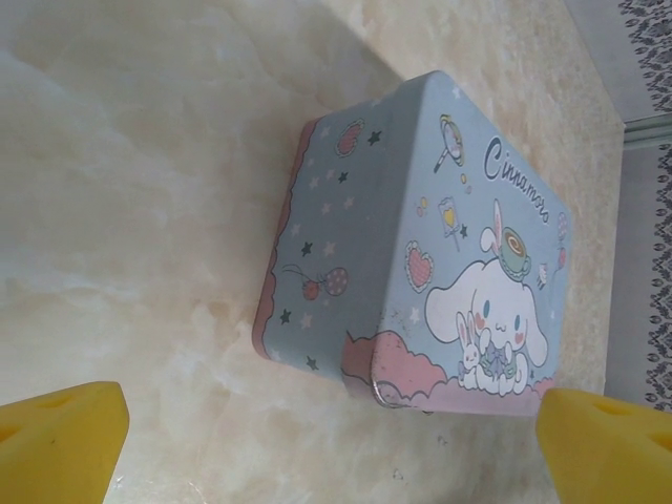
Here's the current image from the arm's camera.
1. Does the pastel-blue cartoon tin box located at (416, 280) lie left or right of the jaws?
right
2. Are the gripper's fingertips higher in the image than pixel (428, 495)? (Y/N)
Y.
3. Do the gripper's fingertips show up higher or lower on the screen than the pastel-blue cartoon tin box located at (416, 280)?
Lower.
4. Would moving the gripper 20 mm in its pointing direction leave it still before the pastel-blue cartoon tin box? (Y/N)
Y.
